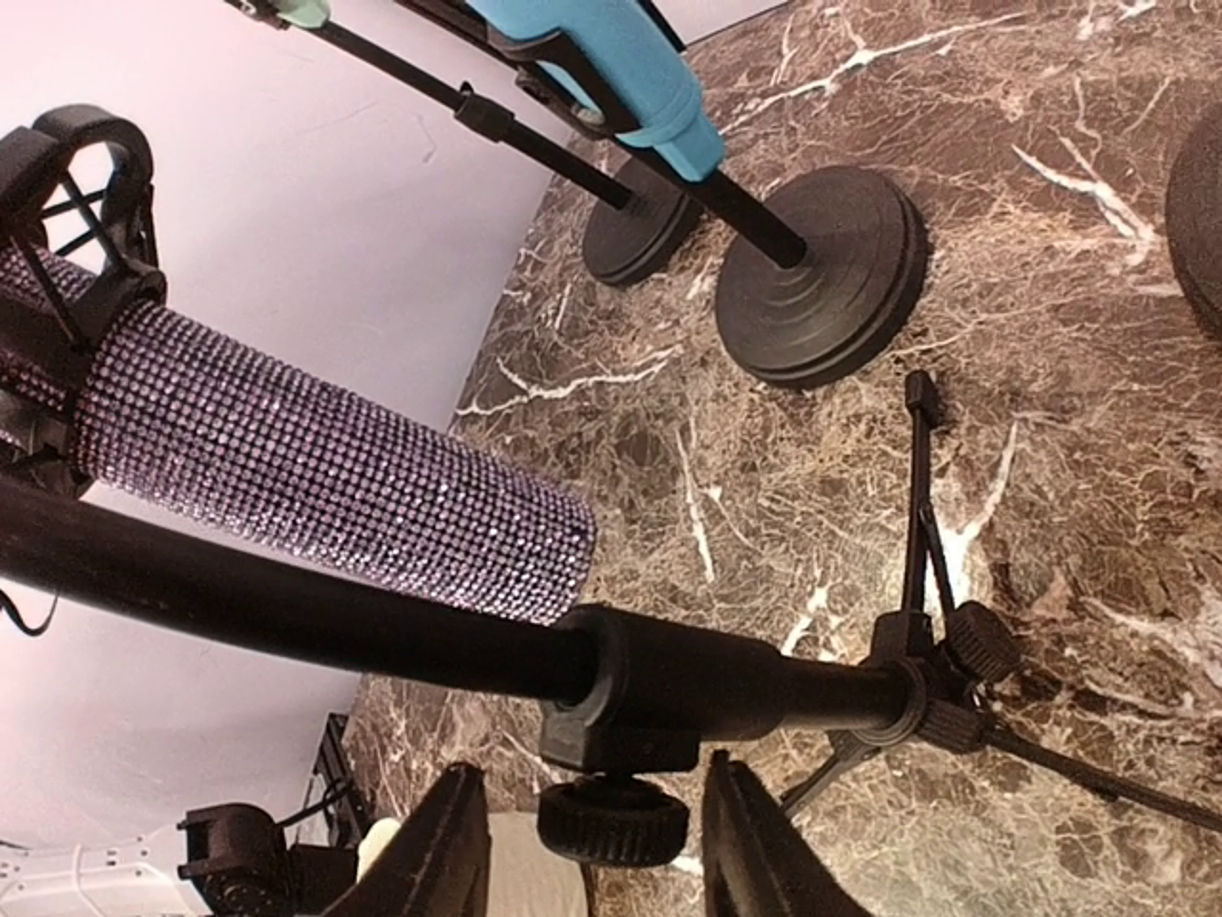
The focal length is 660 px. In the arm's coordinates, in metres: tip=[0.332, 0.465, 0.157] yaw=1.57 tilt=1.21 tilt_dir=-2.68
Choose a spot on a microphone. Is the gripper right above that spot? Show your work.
Microphone: pixel (188, 419)
Going straight down, the gripper lands at: (595, 792)
Offset right in the picture ≈ -0.028 m
Offset up in the picture ≈ 0.055 m
Picture right, in the arm's axes = (cos(yaw), sin(yaw)) = (cos(1.57), sin(1.57)) = (0.001, 1.000)
Picture up, in the arm's axes = (-sin(yaw), cos(yaw)) = (-1.000, 0.001)
Move = offset right * picture right + offset up * picture up = -0.028 * (0.001, 1.000) + 0.055 * (-1.000, 0.001) = (-0.055, -0.028) m
New position = tip + move = (0.332, 0.465) + (-0.055, -0.028) = (0.277, 0.437) m
Distance to move = sqrt((-0.055)^2 + (-0.028)^2) = 0.062 m
Lined up (within 0.02 m)? 0.062 >= 0.02, so no
